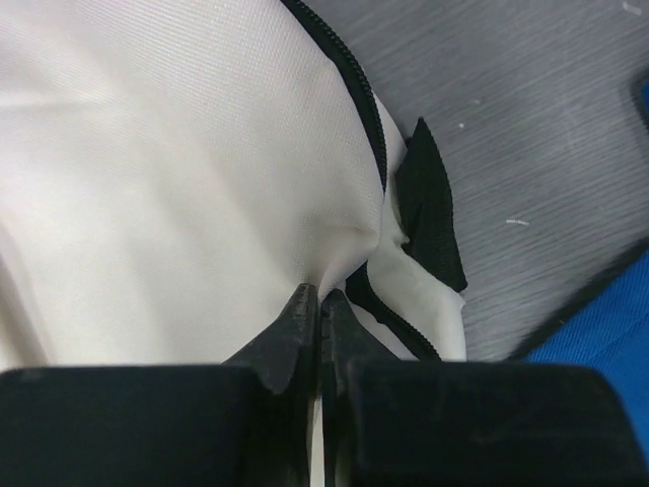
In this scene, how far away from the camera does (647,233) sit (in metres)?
0.187

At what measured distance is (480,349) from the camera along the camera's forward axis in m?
0.212

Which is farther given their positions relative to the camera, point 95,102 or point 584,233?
point 584,233

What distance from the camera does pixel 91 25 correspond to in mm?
159

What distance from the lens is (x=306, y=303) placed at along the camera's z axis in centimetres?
12.7

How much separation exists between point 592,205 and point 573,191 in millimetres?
10

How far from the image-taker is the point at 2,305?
19.0 cm

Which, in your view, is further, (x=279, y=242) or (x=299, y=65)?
(x=279, y=242)

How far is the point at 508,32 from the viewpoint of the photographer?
186mm

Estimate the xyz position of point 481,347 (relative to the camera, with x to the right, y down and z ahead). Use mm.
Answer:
(76, 50, 211)

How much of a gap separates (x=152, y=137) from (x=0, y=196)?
0.071m

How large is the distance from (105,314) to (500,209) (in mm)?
183

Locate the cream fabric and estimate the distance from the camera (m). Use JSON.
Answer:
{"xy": [148, 183], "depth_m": 0.177}

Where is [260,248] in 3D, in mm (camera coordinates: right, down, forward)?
(-25, 2, 170)

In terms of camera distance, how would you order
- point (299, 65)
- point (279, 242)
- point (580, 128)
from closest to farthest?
point (299, 65)
point (279, 242)
point (580, 128)

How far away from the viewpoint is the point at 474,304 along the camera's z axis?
20.9 cm

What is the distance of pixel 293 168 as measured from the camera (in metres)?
0.154
